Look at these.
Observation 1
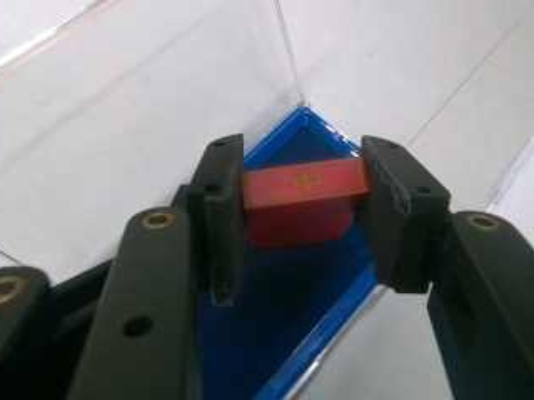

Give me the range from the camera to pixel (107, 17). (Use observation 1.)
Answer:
about 23.1cm
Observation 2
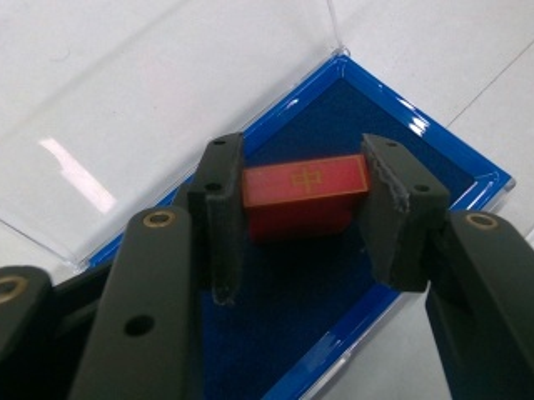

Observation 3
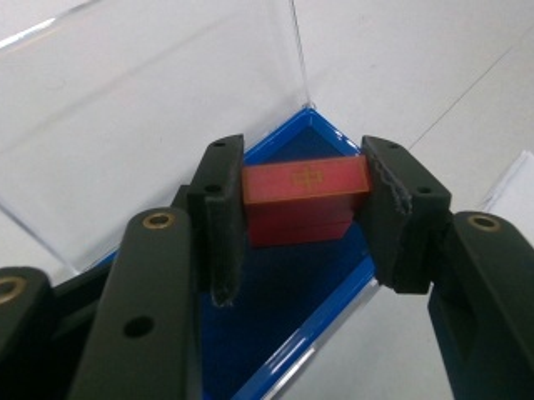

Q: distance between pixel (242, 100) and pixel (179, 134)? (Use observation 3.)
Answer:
about 4.2cm
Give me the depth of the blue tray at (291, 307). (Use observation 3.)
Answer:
about 14.7cm
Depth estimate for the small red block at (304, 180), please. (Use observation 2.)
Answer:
about 10.0cm
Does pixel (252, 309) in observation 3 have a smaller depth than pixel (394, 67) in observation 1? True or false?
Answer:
true
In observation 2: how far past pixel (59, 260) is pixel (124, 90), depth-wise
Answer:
about 2.9cm
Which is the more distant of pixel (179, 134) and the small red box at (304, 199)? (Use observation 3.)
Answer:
pixel (179, 134)
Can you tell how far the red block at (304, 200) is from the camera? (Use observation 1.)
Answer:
about 9.9cm
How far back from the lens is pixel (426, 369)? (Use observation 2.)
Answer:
about 12.0cm
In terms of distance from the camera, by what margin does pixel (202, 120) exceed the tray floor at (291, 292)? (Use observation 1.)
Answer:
about 5.2cm
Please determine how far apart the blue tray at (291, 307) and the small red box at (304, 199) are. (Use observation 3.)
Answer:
about 6.5cm
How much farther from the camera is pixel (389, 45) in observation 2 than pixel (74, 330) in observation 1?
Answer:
10.5cm
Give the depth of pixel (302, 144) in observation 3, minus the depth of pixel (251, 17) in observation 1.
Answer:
-4.8cm
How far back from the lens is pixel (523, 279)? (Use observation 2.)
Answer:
about 6.0cm
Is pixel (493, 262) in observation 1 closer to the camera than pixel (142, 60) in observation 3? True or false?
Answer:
true
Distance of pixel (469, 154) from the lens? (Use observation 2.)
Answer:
about 12.8cm
